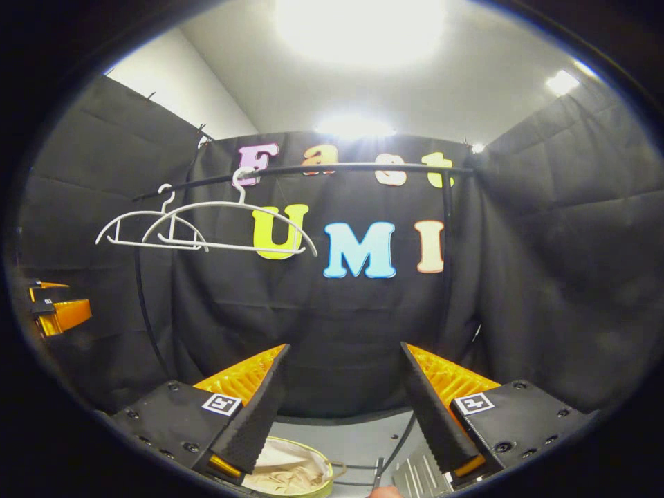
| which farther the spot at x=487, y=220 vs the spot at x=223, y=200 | the spot at x=223, y=200 |
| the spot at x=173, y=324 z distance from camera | 100.6cm |
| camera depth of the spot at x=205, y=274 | 107.0cm |
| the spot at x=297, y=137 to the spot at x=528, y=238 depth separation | 58.1cm |
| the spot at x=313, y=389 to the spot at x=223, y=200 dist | 129.2cm |
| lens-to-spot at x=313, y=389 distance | 95.8cm |
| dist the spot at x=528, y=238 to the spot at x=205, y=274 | 157.0cm |
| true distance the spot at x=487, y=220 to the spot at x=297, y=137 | 122.3cm |
